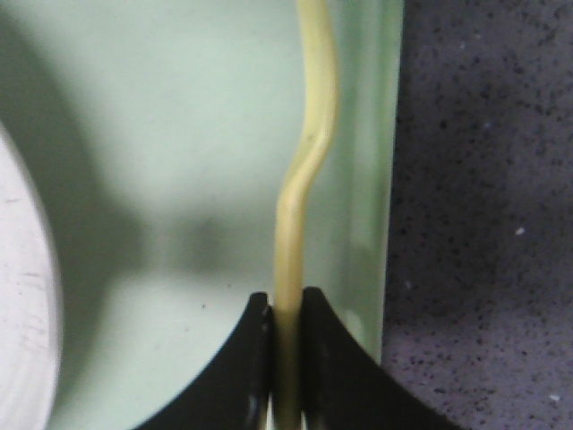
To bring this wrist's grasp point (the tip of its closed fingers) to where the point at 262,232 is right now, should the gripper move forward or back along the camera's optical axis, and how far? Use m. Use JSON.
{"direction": "forward", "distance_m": 0.025}

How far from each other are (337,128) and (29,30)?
0.096 metres

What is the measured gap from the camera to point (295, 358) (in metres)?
0.096

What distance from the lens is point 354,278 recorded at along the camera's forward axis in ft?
0.464

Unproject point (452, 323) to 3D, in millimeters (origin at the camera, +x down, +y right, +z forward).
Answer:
(40, 57, 150)

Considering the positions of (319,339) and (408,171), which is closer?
(319,339)

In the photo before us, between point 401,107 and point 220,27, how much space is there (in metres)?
0.060

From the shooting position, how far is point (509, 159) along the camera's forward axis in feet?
0.464

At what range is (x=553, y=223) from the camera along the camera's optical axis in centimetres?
14.5

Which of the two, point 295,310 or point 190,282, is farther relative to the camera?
point 190,282

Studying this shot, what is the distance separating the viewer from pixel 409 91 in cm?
13.8

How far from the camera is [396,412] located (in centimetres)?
6.3

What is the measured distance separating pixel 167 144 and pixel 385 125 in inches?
2.61

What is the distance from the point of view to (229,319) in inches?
5.78

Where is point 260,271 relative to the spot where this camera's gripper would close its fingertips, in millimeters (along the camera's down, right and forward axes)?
(-10, -11, 27)

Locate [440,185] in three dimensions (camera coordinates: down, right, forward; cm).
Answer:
(-0.6, 5.0, 14.3)

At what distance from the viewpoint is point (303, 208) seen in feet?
0.401

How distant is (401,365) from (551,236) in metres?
0.065

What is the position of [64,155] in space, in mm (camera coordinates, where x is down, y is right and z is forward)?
(-15, -68, 138)

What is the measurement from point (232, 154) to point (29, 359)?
8.7 centimetres

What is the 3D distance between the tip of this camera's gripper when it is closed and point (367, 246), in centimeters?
3.7

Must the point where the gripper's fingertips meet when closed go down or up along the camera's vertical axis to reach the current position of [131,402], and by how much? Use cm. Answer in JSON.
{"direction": "down", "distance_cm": 3.6}

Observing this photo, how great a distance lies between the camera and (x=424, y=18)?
0.441ft
